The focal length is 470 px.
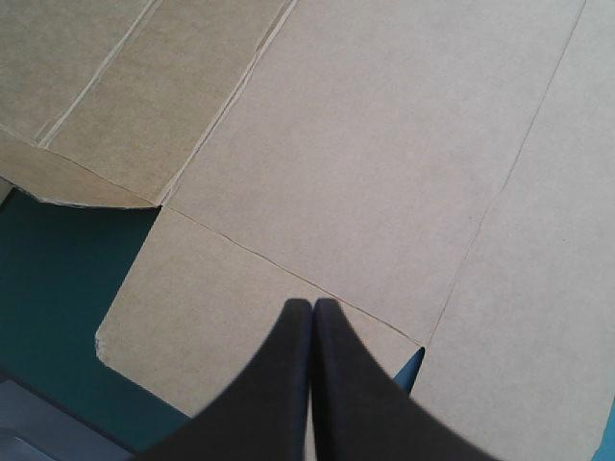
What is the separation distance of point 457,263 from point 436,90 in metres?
0.117

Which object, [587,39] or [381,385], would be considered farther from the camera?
[587,39]

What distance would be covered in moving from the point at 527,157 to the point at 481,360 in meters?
0.129

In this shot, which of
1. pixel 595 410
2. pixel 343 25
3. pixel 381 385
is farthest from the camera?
pixel 343 25

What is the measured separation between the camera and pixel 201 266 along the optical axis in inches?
11.49

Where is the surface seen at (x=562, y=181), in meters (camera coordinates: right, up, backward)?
(0.159, 0.016, -0.297)

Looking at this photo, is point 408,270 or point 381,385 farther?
point 408,270

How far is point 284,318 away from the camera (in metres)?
0.105

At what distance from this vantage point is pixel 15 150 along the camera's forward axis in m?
0.306

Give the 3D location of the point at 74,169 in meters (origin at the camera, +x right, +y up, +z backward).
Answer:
(-0.150, 0.025, -0.309)

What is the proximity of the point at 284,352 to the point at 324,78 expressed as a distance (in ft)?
0.865

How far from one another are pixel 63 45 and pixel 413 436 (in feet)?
1.208

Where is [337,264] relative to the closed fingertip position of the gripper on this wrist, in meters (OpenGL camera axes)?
(0.018, -0.002, -0.167)

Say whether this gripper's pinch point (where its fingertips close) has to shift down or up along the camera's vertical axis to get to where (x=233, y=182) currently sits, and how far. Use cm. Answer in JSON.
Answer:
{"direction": "up", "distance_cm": 4.9}

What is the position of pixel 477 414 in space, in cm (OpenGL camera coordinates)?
(9.3, -11.3, -26.1)

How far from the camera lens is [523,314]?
0.276 metres

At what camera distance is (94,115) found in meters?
0.327

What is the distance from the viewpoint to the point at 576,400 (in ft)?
0.859

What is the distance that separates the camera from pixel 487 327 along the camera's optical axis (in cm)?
27.5

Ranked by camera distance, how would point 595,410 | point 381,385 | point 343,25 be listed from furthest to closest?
point 343,25 > point 595,410 > point 381,385

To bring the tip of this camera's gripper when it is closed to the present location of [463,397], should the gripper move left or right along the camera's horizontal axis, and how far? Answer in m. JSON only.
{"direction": "right", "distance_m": 0.085}

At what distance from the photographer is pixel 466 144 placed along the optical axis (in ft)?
1.009

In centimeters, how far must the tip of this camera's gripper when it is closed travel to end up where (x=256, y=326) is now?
16.4

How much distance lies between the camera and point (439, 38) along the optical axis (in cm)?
33.0

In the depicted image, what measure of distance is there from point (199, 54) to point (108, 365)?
21.2 cm

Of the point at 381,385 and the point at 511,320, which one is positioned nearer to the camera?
the point at 381,385

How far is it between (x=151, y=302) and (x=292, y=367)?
0.222 meters
